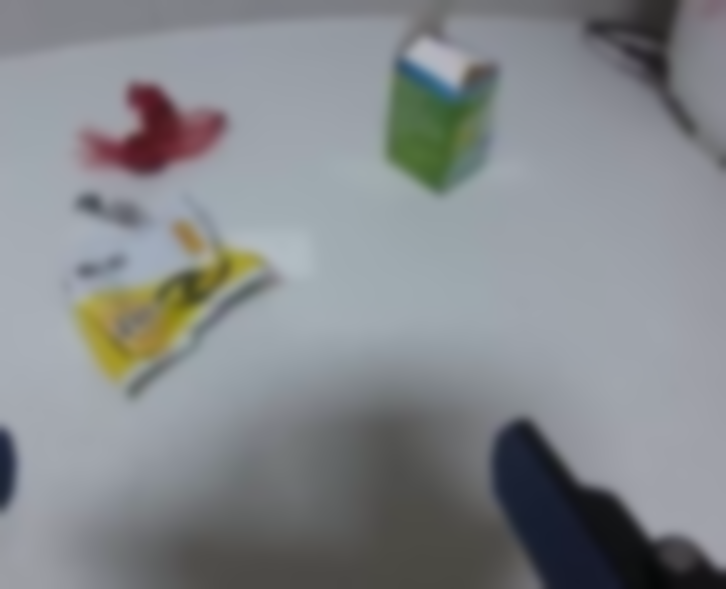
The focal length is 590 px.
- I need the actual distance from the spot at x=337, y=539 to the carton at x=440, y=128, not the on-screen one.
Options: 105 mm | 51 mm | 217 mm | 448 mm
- 217 mm
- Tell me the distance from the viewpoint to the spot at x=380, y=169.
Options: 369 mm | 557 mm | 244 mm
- 369 mm
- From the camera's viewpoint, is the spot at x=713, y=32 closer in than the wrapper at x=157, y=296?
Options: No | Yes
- No
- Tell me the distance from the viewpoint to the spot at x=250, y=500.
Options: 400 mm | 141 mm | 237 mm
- 237 mm
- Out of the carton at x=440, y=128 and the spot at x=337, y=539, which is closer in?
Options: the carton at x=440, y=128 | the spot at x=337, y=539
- the spot at x=337, y=539
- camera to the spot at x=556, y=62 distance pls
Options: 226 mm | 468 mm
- 468 mm
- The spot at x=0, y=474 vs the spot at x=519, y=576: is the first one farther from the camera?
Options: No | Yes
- No
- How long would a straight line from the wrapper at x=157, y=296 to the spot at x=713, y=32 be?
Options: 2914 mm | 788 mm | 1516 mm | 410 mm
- 410 mm
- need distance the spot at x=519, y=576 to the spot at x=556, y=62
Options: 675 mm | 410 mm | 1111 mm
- 410 mm
